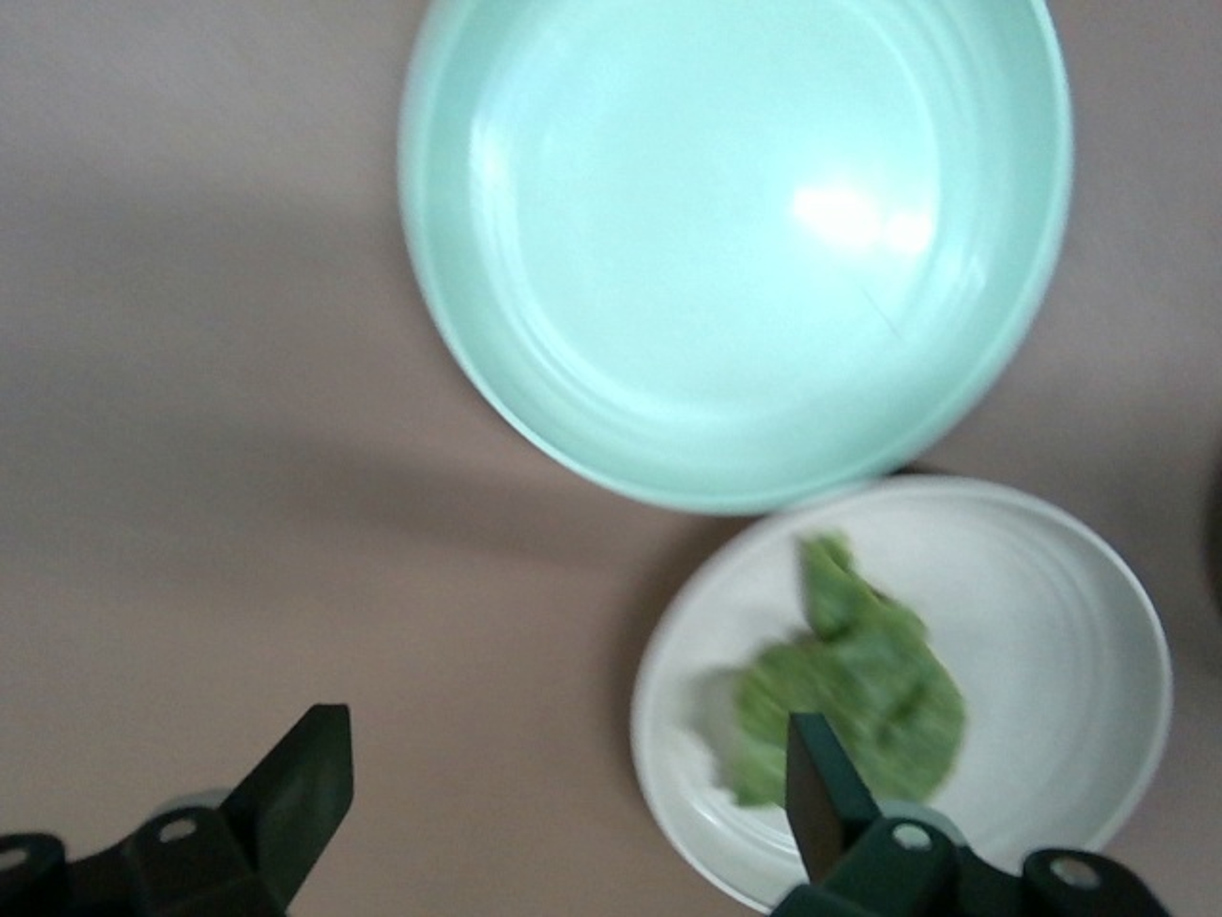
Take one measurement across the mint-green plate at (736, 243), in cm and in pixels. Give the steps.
Physical size ≈ 19.8 cm
Edge pixels: (413, 255), (1056, 255)
Apparent size = 1056 - 413 = 643 px
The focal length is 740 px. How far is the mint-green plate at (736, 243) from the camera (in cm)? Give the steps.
Depth = focal length × physical size / apparent size = 740 × 19.8 / 643 = 22.8 cm
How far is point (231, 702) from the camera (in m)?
0.304
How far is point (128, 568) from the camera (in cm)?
28.7
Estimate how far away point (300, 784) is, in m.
0.128
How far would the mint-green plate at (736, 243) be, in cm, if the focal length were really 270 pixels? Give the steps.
Depth = focal length × physical size / apparent size = 270 × 19.8 / 643 = 8.3 cm
